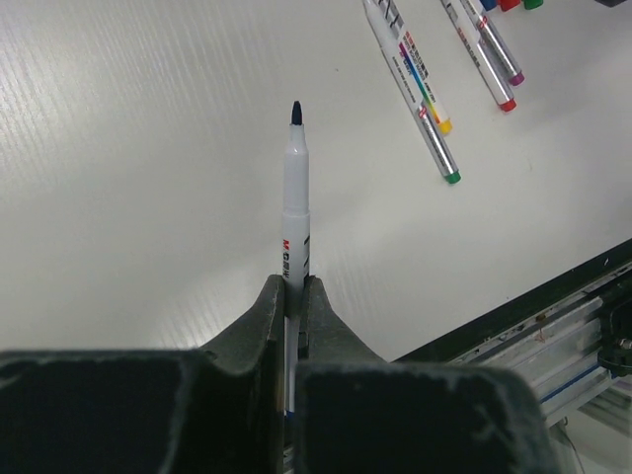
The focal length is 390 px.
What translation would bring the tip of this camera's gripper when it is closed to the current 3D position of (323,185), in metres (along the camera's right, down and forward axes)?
(0.004, -0.052, 0.085)

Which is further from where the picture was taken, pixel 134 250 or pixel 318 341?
pixel 134 250

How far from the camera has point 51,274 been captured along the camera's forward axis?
189 mm

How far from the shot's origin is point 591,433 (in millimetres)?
760

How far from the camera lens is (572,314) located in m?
0.328

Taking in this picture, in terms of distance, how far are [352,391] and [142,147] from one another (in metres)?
0.198

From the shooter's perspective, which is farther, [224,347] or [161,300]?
[161,300]

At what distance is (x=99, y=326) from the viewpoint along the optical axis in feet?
0.655

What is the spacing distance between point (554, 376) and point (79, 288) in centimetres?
36.2

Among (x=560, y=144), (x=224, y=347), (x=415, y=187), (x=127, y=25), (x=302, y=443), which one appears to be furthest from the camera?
(x=560, y=144)

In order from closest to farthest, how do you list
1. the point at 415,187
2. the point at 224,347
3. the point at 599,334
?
the point at 224,347
the point at 415,187
the point at 599,334

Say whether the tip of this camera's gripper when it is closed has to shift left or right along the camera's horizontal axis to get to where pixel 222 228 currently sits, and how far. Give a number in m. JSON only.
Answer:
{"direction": "left", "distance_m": 0.053}

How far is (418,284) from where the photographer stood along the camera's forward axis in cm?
26.8

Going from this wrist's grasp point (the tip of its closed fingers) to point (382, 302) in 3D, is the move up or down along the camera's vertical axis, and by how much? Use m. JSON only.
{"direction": "down", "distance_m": 0.023}

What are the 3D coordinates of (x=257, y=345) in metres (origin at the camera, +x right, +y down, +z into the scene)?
(-0.012, 0.023, 0.083)

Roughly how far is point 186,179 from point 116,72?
61 mm

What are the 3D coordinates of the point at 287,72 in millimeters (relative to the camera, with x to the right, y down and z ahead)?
(-15, -95, 219)

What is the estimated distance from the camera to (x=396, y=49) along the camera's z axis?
0.236 metres

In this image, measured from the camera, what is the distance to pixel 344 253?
24.5cm

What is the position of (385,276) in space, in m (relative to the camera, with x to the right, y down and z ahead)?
(0.047, 0.025, 0.258)

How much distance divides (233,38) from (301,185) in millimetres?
129

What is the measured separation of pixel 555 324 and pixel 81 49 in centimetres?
38.0

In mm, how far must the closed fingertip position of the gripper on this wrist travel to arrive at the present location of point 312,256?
89

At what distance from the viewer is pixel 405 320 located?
0.268 m

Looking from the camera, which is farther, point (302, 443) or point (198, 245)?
point (198, 245)

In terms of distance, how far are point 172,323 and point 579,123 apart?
0.334 meters

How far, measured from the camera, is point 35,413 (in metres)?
0.031
